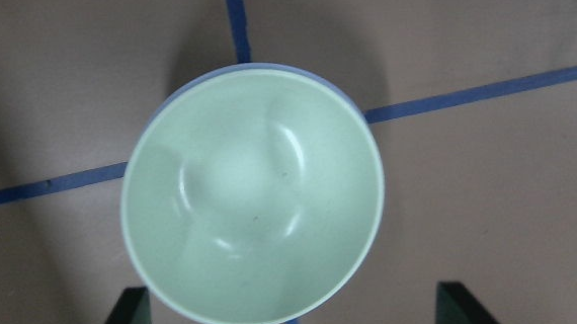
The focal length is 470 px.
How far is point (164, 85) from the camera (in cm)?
29.0
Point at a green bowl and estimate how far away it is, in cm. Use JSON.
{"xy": [251, 204], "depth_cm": 30.7}
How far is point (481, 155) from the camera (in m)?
0.326
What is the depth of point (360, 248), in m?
0.261
